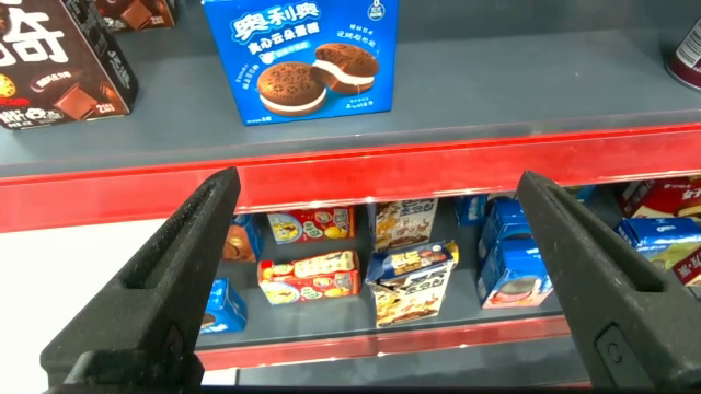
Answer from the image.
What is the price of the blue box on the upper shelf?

The price of the blue box cannot be determined from this photo.

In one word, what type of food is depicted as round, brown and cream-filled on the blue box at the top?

Cookies

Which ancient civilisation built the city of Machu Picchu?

The Inca civilisation

the depth at the red edge strip located at (66,192), in cm?

Roughly 24.3 cm

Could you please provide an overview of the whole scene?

The photo shows grey shelves with red front edges, stocked with colourful packaged snacks. Two dark gripper fingers extend into the view from the lower left and lower right. Boxes stand on the upper shelf, while several smaller packages are arranged on the shelf below.

